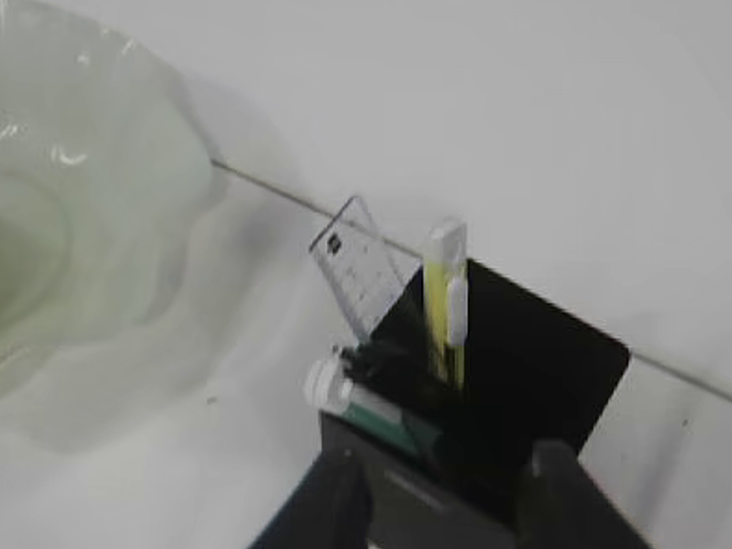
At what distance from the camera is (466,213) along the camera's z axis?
1.429 feet

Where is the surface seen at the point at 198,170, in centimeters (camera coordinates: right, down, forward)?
(-7.0, -4.3, 39.0)

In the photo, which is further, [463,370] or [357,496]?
[463,370]

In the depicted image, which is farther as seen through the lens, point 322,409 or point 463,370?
point 463,370

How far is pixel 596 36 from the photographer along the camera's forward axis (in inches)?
19.77

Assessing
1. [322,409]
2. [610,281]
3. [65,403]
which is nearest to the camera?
[322,409]

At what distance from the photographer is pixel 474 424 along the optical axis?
0.917 ft

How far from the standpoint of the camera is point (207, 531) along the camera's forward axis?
13.94 inches

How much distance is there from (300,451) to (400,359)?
0.11m

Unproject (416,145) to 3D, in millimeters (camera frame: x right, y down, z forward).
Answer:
(26, -66, 458)

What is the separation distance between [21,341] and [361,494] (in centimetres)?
32.3

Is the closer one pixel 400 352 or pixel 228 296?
pixel 400 352

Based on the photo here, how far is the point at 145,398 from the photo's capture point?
0.38 meters

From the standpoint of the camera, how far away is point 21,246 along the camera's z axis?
0.42 meters

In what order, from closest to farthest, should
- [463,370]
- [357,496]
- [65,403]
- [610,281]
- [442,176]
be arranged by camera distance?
[357,496] → [463,370] → [65,403] → [610,281] → [442,176]

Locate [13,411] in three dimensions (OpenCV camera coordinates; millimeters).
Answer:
(-141, 55, 382)

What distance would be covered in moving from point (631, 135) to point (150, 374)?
0.26m

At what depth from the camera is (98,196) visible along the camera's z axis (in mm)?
431

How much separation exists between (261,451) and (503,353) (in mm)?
119

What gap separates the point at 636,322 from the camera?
1.319 ft

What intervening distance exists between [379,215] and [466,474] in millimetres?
194

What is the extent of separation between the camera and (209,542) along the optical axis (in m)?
0.35

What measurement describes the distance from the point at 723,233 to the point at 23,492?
32.8 centimetres
